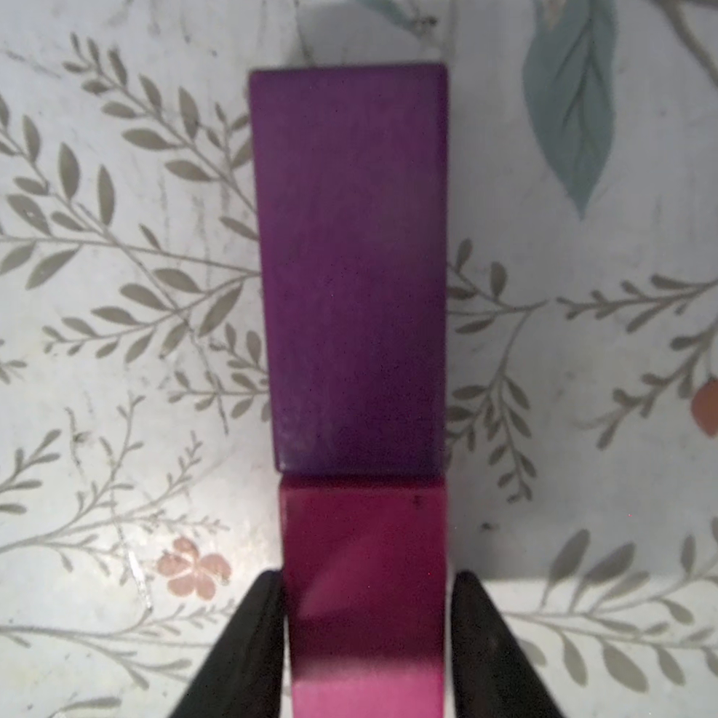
<question>how far is the hand from the pink block near (x=366, y=535) at the finger tips
Tell me briefly.</question>
<answer>2.1 centimetres from the fingertips.</answer>
<question>how far is the hand from the purple block near (x=351, y=273) at the finger tips
Tell me briefly.</question>
<answer>6.1 centimetres from the fingertips.</answer>
